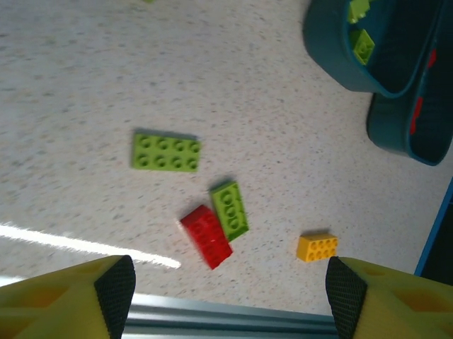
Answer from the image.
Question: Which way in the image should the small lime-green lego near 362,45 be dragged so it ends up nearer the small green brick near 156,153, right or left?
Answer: left

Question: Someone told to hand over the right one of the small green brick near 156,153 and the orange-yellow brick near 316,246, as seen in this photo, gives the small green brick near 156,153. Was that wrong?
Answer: yes

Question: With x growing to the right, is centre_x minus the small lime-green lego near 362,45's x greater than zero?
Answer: no

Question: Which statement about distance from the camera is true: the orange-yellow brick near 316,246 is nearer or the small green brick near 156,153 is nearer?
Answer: the small green brick is nearer

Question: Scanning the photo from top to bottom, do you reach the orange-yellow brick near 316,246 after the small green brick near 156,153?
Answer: yes

